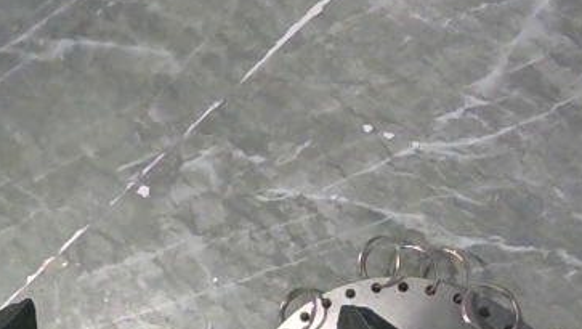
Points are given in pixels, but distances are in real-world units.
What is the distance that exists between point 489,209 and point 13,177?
0.270m

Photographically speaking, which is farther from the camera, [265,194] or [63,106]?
[63,106]

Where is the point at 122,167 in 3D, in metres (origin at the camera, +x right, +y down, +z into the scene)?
(-0.093, 0.002, 0.376)

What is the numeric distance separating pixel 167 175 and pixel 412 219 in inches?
5.15

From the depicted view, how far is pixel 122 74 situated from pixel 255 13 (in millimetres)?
85

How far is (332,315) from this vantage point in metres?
0.304

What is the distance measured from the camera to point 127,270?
1.157 ft

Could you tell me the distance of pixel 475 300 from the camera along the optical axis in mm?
285

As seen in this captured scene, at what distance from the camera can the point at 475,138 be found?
1.023 ft

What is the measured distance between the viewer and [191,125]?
0.369 meters

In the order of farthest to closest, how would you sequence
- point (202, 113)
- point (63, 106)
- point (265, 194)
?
point (63, 106)
point (202, 113)
point (265, 194)

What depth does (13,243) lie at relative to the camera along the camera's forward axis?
38.7 cm

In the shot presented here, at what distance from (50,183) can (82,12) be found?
4.35 inches

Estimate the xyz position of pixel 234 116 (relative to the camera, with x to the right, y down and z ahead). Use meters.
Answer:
(-0.030, -0.024, 0.360)

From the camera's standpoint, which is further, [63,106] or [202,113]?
[63,106]

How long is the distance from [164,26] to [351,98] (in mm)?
126

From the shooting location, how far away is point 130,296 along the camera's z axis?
13.66 inches

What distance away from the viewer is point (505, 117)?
31.0 cm

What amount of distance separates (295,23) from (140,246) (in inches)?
5.49

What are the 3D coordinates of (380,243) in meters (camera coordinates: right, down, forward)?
(0.038, 0.035, 0.310)

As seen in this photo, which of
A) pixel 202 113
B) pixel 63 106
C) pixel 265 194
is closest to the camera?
pixel 265 194

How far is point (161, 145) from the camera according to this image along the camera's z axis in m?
0.372
